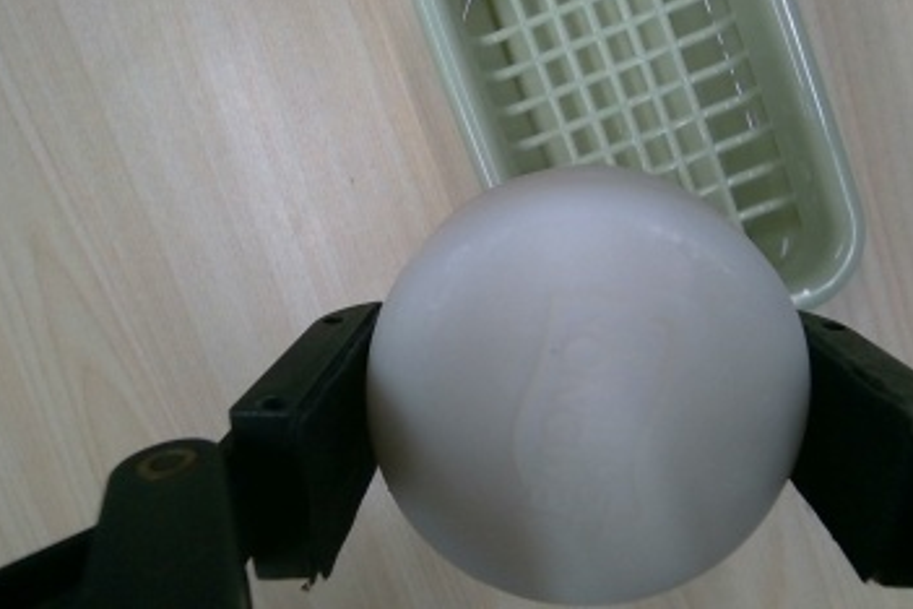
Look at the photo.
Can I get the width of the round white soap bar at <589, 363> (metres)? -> Approximately 0.060 m.
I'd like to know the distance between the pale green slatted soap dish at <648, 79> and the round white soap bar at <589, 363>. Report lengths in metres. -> Approximately 0.111 m.
